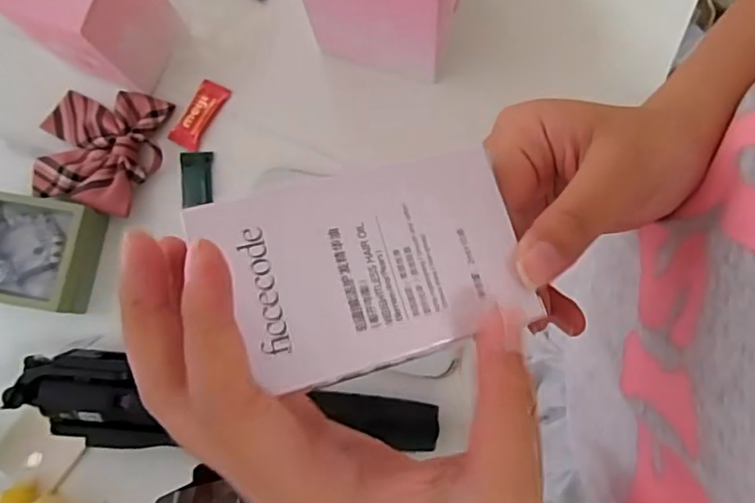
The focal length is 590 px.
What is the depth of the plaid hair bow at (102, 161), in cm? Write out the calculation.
Edge pixels: (136, 92), (108, 215)
True span ≈ 11.3 cm
Span in the image = sqrt((136 - 108)^2 + (215 - 92)^2) = 126 px
Distance from the camera = focal length * true span / span in the image = 590 * 11.3 / 126 = 52.9 cm
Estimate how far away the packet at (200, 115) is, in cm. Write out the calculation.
Edge pixels: (222, 85), (180, 149)
True span ≈ 7.0 cm
Span in the image = sqrt((222 - 180)^2 + (149 - 85)^2) = 77 px
Distance from the camera = focal length * true span / span in the image = 590 * 7.0 / 77 = 53.6 cm
